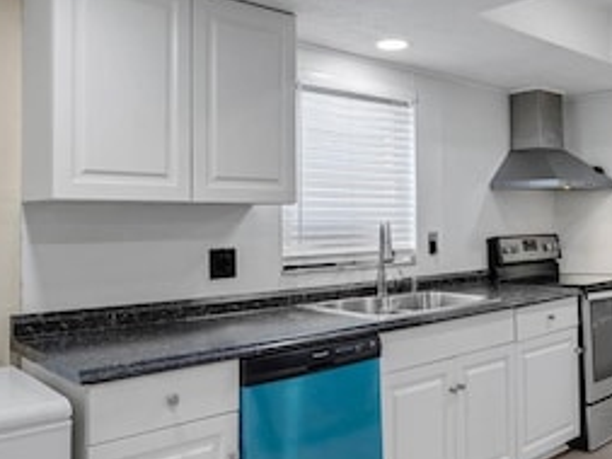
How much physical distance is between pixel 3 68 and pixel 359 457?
184 centimetres

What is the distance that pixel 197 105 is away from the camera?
2.43m

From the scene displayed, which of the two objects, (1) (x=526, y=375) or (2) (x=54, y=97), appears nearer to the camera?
(2) (x=54, y=97)

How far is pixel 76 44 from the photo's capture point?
7.13 ft

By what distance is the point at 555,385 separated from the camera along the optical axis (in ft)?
10.9

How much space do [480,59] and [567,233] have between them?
1.67 m

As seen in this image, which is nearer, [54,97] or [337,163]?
[54,97]

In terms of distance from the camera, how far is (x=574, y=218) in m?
4.36

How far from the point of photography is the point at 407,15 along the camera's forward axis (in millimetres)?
2673

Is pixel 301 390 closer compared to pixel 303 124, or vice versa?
pixel 301 390

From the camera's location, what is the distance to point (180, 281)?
2.76 metres

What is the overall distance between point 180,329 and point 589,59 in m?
2.46

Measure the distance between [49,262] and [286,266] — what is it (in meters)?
1.05

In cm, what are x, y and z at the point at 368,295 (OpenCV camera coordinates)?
(34, 34, 337)

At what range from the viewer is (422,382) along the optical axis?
2686 mm

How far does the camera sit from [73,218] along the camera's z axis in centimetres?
249

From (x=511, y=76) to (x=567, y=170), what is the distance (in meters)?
0.70

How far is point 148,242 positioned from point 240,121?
23.7 inches

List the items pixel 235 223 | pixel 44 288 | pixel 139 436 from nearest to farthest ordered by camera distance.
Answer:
pixel 139 436 → pixel 44 288 → pixel 235 223

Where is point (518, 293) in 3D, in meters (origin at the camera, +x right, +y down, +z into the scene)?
(1.16, 0.34, 3.43)

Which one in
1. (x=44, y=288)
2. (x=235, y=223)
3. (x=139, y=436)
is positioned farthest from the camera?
(x=235, y=223)

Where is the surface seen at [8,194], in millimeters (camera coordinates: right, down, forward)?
(-989, -121, 2358)

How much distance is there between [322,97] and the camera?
10.6 feet
